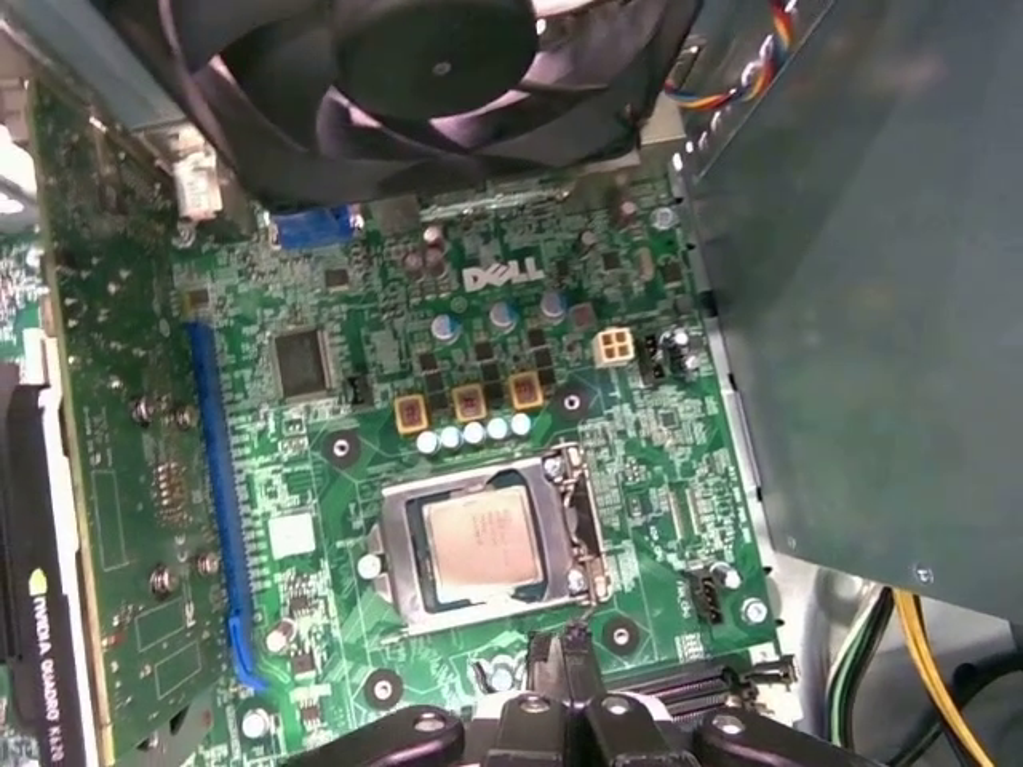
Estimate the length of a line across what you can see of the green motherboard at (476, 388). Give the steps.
Actual size: about 17.9 cm
Opposite edges: (67, 434), (712, 363)
Size in pixels = sqrt((712 - 67)^2 + (434 - 363)^2) = 649 px
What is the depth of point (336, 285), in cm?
20.5
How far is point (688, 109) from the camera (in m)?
0.193
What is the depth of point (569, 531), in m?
0.199
